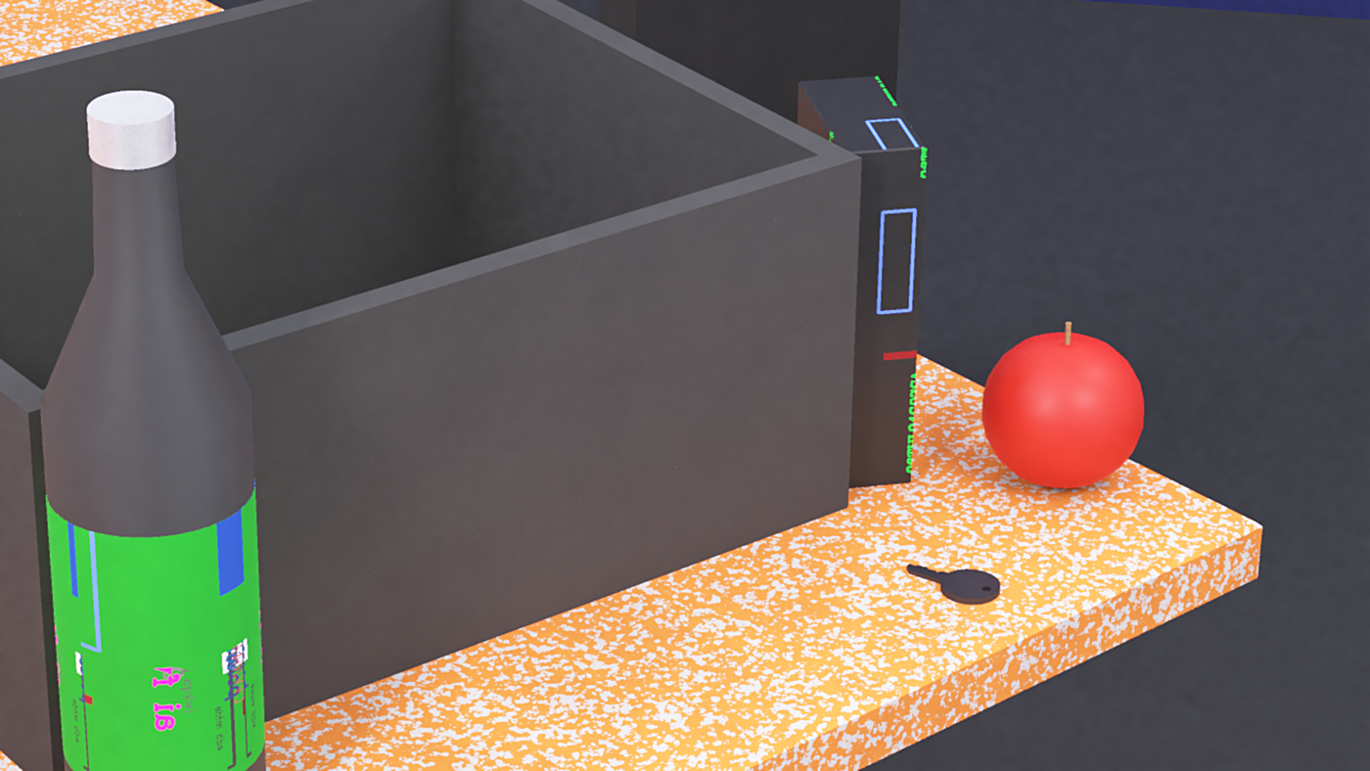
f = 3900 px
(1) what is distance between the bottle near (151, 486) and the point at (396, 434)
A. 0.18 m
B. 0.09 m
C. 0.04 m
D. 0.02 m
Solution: A
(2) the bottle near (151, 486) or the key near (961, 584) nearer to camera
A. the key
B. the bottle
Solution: B
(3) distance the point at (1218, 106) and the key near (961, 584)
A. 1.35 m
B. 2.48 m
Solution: B
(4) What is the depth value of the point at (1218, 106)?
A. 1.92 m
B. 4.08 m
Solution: B
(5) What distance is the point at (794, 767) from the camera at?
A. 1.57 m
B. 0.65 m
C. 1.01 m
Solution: A
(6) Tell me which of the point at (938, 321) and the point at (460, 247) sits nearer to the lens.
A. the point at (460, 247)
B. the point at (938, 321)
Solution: A
